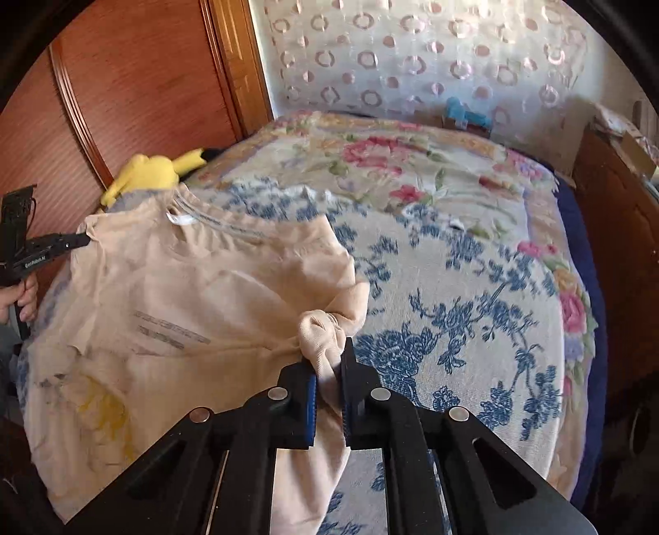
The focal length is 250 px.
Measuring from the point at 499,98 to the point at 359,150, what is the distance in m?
1.199

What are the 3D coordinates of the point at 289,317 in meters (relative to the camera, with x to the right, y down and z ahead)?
(-0.021, 0.020, 0.137)

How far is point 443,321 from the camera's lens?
0.128 metres

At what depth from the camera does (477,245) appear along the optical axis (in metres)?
0.156

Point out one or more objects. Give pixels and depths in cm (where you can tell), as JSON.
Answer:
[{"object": "wooden wall panel", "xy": [135, 90]}, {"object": "bed", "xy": [474, 296], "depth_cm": 13.4}, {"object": "T-shirt", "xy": [197, 288], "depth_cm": 15.8}]

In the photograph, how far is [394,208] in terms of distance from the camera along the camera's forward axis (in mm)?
598

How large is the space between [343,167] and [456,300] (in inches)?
28.39

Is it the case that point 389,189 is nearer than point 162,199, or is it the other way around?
point 162,199

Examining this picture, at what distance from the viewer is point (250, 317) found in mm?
141

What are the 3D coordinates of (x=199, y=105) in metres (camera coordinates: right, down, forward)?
(-0.554, -0.754, 0.792)

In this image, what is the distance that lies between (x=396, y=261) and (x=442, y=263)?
0.101 ft

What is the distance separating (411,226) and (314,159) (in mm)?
758

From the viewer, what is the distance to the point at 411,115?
1.419 metres

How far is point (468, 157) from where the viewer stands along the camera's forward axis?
75.5cm

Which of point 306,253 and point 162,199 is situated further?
point 162,199

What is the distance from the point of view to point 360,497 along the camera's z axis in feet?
0.266

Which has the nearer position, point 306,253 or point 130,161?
point 306,253

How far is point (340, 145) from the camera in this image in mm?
873
